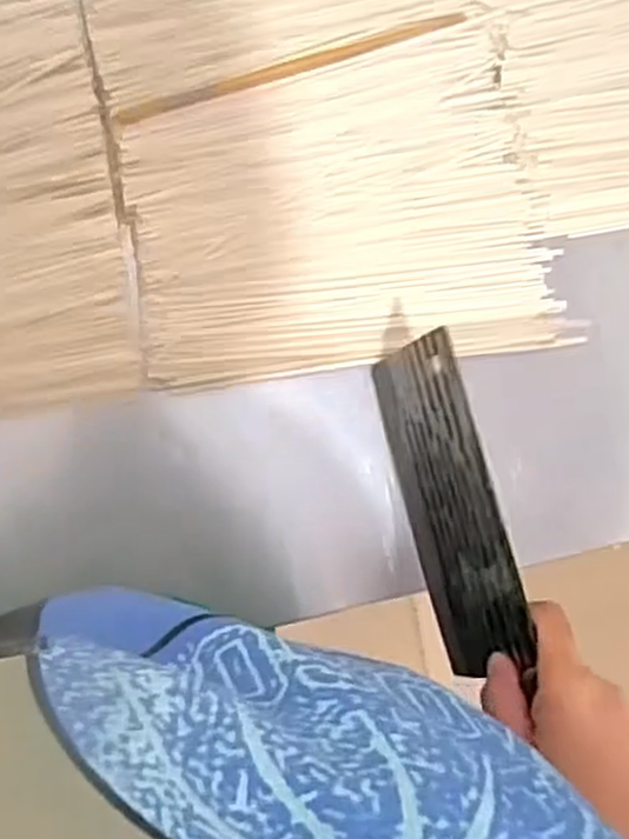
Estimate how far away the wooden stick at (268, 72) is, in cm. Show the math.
Opposite edges: (112, 120), (465, 15)
Real size ≈ 23.2 cm
Apparent size = √((465 - 112)² + (120 - 15)²) = 368 px
Focal length ≈ 860 px
Depth = focal length · real size / apparent size = 860 · 23.2 / 368 = 54.2 cm
